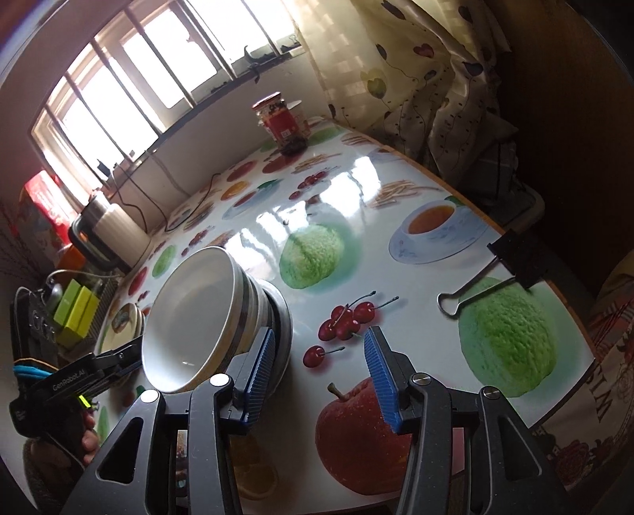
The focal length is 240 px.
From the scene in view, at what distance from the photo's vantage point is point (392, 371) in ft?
0.266

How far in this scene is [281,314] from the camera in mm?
165

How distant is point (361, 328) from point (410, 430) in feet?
0.379

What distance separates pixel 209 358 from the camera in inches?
4.42

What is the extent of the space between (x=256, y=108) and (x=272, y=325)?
0.430 meters

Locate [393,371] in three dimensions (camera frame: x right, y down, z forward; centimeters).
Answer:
(2.8, 3.8, 8.1)

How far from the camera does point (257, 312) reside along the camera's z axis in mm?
147

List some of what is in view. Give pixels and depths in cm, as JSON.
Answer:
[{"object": "kettle", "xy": [109, 226], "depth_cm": 44.4}, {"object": "binder clip", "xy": [487, 277], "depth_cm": 15.0}]

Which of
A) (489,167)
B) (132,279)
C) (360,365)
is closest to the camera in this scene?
(360,365)

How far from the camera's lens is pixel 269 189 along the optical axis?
40.4 cm

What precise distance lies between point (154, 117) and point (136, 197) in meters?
0.274

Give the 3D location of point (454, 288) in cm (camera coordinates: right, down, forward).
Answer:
(10.2, 1.4, 16.0)

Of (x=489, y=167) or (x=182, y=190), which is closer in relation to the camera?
(x=489, y=167)

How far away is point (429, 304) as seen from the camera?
0.163 metres

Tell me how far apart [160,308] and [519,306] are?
280 millimetres

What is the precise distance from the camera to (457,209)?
0.199 m

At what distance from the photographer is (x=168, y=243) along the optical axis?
0.510 meters

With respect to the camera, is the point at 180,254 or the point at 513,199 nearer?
the point at 180,254
